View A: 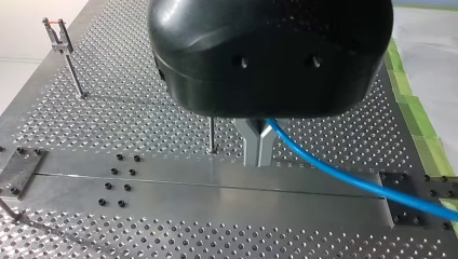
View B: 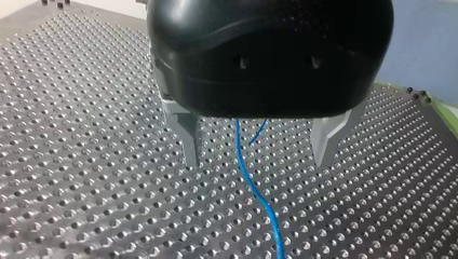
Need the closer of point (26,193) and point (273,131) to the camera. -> point (26,193)
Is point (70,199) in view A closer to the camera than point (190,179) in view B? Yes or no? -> no
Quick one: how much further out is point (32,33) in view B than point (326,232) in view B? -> 191 millimetres
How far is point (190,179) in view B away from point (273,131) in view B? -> 165 millimetres
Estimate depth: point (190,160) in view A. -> 576 millimetres
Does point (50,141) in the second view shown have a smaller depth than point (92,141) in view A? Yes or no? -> yes
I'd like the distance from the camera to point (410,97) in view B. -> 695 millimetres
